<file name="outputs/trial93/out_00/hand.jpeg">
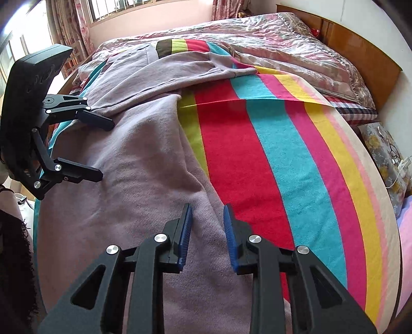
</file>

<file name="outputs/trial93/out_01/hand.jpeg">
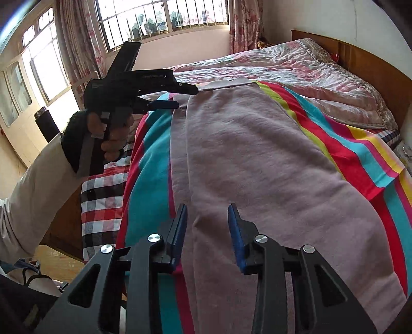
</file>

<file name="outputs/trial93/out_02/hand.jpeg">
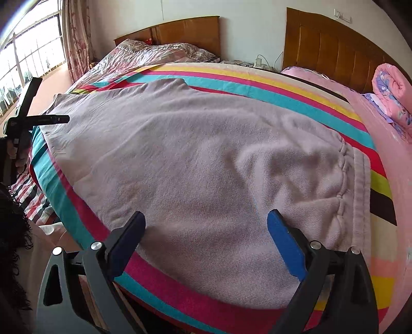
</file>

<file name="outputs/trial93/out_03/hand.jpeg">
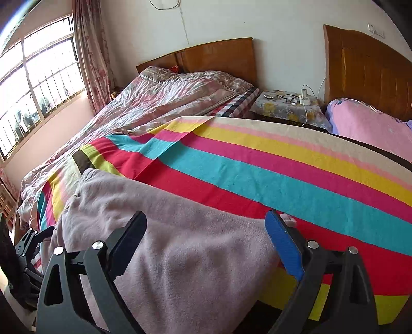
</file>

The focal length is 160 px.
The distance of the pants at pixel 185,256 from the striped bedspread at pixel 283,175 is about 19.1 centimeters.
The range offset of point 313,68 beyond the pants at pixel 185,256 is 76.6 centimeters.
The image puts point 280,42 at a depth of 87.9 centimeters.
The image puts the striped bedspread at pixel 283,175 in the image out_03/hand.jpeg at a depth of 23.5 centimeters.
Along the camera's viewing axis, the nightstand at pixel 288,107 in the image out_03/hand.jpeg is 91.2 centimeters out.
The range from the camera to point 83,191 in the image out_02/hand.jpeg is 14.2 centimeters.
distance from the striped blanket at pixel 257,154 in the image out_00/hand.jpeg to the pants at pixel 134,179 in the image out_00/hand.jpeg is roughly 14.2 centimeters
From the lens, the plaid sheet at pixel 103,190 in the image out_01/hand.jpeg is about 44.9 centimeters away.
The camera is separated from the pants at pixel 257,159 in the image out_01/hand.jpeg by 19.7 centimeters.
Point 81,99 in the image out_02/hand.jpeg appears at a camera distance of 35.4 centimeters.
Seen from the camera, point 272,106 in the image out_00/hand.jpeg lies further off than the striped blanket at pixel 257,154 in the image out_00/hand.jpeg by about 3.3 centimeters.
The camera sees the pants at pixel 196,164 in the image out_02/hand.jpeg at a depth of 15.2 centimeters.
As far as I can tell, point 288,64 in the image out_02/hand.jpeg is 101.6 centimeters from the camera.
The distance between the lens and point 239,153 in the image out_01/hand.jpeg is 20.8 centimeters.
